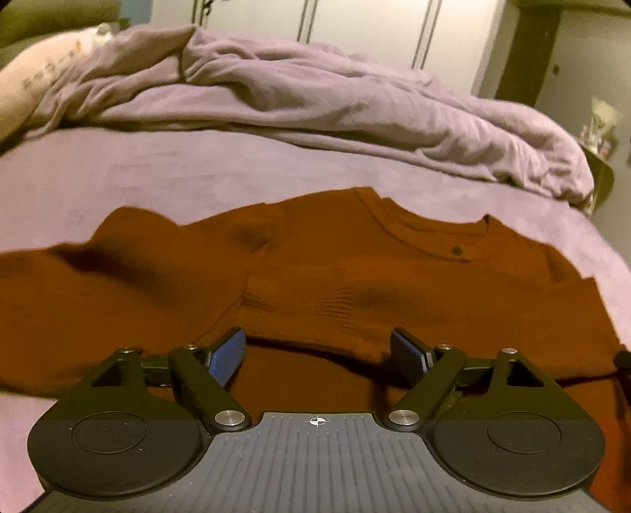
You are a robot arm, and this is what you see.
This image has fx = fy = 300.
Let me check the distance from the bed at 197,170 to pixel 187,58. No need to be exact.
0.33 meters
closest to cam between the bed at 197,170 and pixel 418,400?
pixel 418,400
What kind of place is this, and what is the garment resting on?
It looks like a bedroom, and the garment is lying on a bed with a pale purple sheet.
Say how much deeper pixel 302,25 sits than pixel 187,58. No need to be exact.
1.07 meters
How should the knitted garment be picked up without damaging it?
Grip a broad fold of the fabric gently and lift slowly so the knit doesn't stretch or snag.
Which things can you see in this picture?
There is a rust-brown knitted top, a bed with a pale purple sheet, a rumpled blanket, pillows or cushions, white cabinet-like doors and the gripper's own jaws.
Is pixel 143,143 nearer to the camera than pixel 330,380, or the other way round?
pixel 330,380
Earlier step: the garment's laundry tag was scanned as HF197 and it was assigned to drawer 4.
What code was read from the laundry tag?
HF197
